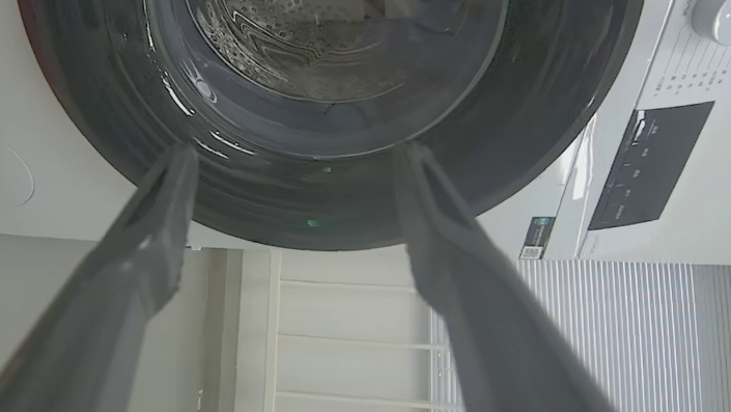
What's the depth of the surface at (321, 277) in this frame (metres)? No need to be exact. Approximately 2.09 m
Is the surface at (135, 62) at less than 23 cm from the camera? No
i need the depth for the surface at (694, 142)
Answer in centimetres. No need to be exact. Approximately 55 cm
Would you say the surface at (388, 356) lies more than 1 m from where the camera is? Yes
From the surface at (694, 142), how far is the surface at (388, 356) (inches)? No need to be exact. Approximately 66 in
